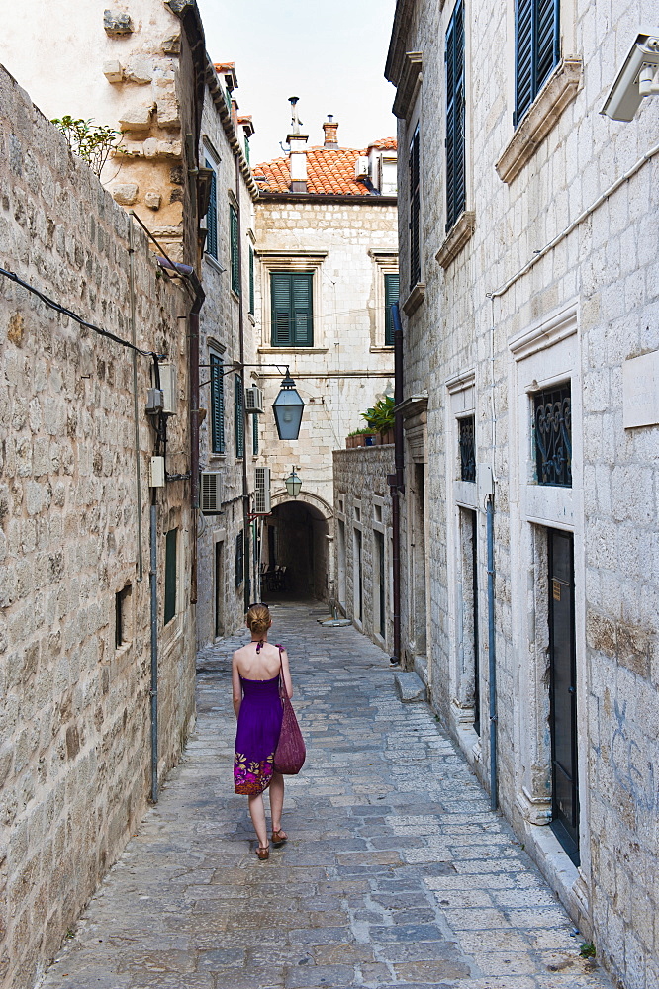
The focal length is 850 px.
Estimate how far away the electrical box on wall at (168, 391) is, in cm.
637.5
